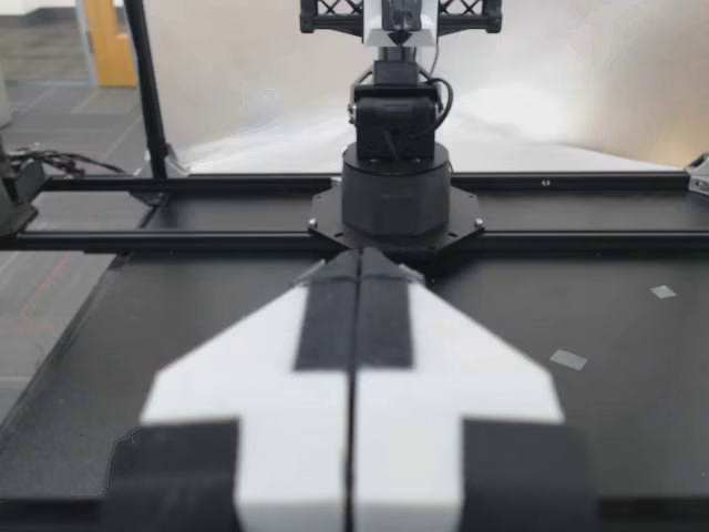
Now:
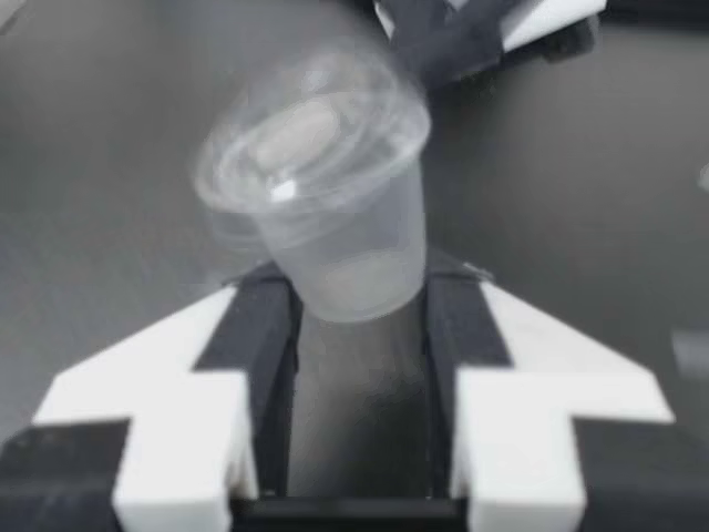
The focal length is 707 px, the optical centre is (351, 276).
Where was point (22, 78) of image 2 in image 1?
[122, 346]
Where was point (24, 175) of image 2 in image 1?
[135, 405]
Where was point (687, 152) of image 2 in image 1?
[549, 347]
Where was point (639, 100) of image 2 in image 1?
[518, 318]
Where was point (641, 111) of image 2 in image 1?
[520, 324]
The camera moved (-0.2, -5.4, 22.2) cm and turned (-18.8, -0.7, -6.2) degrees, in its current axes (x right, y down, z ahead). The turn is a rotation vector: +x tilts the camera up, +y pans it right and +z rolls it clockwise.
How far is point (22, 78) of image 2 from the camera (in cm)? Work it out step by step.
Same point in image 1: (122, 346)
Lens distortion: small
Without the rotation = (122, 346) rotated by (18.8, 0.7, 6.2) degrees = (132, 86)
Disparity in x = 132 - 22 = 110 px
Pixels from centre = 132 - 351 = -219 px
Depth = (focal length * move right - pixels from centre * move ahead) / disparity = (707 * (-0.2) - (-219) * 22.2) / 110 = (-141.4 - (-4861.8)) / 110 = 4720.4 / 110 = 42.9 cm
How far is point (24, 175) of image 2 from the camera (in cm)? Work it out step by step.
Same point in image 1: (135, 405)
Lens distortion: small
Without the rotation = (135, 405) rotated by (18.8, 0.7, 6.2) degrees = (145, 148)
Disparity in x = 145 - 24 = 121 px
Pixels from centre = 145 - 351 = -206 px
Depth = (focal length * move right - pixels from centre * move ahead) / disparity = (707 * (-0.2) - (-206) * 22.2) / 121 = (-141.4 - (-4573.2)) / 121 = 4431.8 / 121 = 36.6 cm
